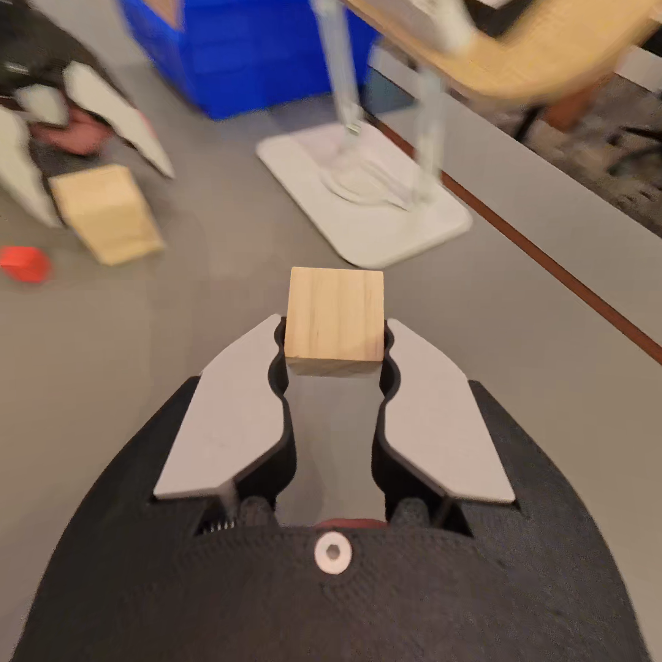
Q: Nearer to camera: the spot at <561, 548>, or the spot at <525, 190>? Tell me briefly.
A: The spot at <561, 548>, by the look of it.
Q: Which object has the greater depth, the spot at <412, 7> or the spot at <464, 399>? Answer in a sentence.
A: I'd go with the spot at <412, 7>.
Q: the spot at <489, 66> or the spot at <618, 135> nearer to camera
Answer in a sentence.
A: The spot at <489, 66> is in front.
Q: Please compute the straight-line distance between the spot at <561, 548> and the spot at <451, 392>. Use cm. Answer in a sentence.
A: My estimate is 4.1 centimetres.
Q: Find the depth of the spot at <451, 392>. Use cm. Tell me briefly.
A: Close to 8.7 centimetres.
